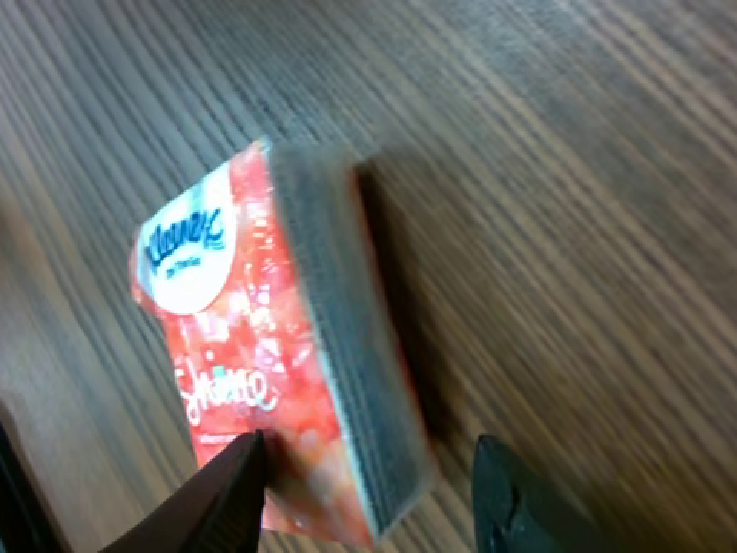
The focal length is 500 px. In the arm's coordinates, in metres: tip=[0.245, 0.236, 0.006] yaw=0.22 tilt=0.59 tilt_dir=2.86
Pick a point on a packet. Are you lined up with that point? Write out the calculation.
Packet: pixel (255, 281)
Spot straight below the gripper: (367, 457)
Error right in the picture: about -0.016 m
Error up in the picture: about 0.034 m
Picture right, in the arm's axes = (cos(yaw), sin(yaw)) = (cos(0.22), sin(0.22)) = (0.976, 0.218)
Picture up, in the arm's axes = (-sin(yaw), cos(yaw)) = (-0.218, 0.976)
Move = error right * picture right + error up * picture up = -0.016 * (0.976, 0.218) + 0.034 * (-0.218, 0.976) = (-0.023, 0.030) m
New position = tip + move = (0.245, 0.236) + (-0.023, 0.030) = (0.222, 0.266) m
Distance to move = sqrt((-0.023)^2 + 0.030^2) = 0.038 m
Lined up (within 0.02 m)? 0.038 >= 0.02, so no
